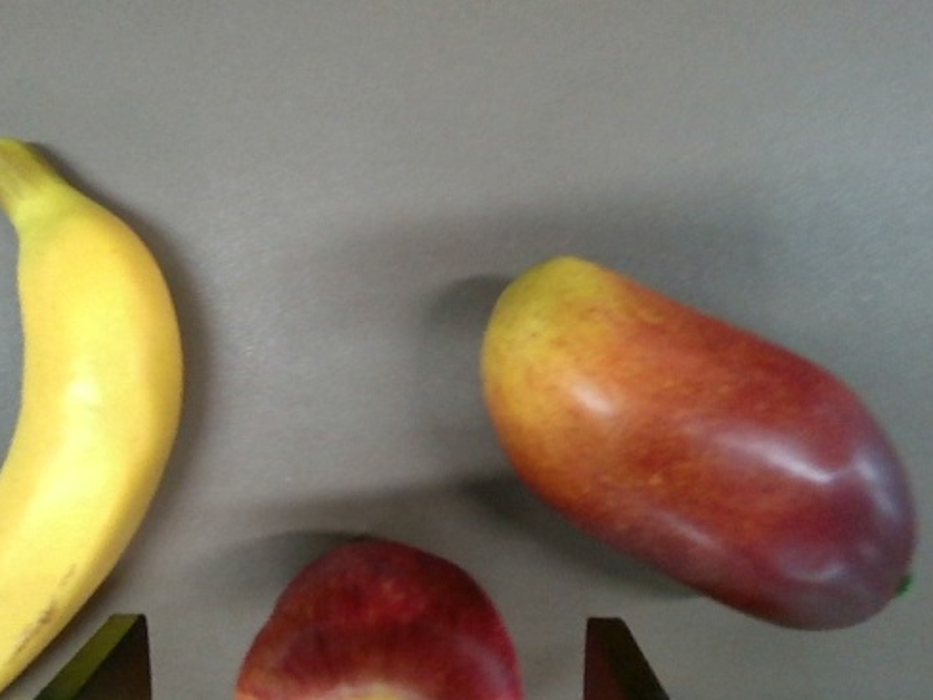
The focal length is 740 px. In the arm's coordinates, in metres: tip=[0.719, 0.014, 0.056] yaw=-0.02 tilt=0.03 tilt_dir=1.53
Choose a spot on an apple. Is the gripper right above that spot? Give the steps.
Apple: at (379, 683)
Going straight down, the gripper lands at: (366, 657)
Offset right in the image ≈ 0.002 m
Offset up in the image ≈ -0.005 m
Image right, in the arm's axes = (cos(yaw), sin(yaw)) = (cos(-0.02), sin(-0.02)) = (1.000, -0.020)
Image up, in the arm's axes = (-sin(yaw), cos(yaw)) = (0.020, 1.000)
Move = offset right × image right + offset up × image up = 0.002 × (1.000, -0.020) + (-0.005) × (0.020, 1.000) = (0.002, -0.005) m
Goal = tip + move = (0.719, 0.014) + (0.002, -0.005) = (0.721, 0.009) m
Length of the move = √(0.002² + (-0.005)²) = 0.005 m
Lined up (within 0.02 m)? 0.005 < 0.02, so yes
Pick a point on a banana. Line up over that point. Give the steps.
Banana: at (65, 507)
Going straight down, the gripper lands at: (366, 657)
Offset right in the image ≈ -0.078 m
Offset up in the image ≈ 0.029 m
Image right, in the arm's axes = (cos(yaw), sin(yaw)) = (cos(-0.02), sin(-0.02)) = (1.000, -0.020)
Image up, in the arm's axes = (-sin(yaw), cos(yaw)) = (0.020, 1.000)
Move = offset right × image right + offset up × image up = -0.078 × (1.000, -0.020) + 0.029 × (0.020, 1.000) = (-0.077, 0.031) m
Goal = tip + move = (0.719, 0.014) + (-0.077, 0.031) = (0.642, 0.045) m
Length of the move = √((-0.077)² + 0.031²) = 0.083 m
Lined up before moving (within 0.02 m)? 0.083 ≥ 0.02, so no
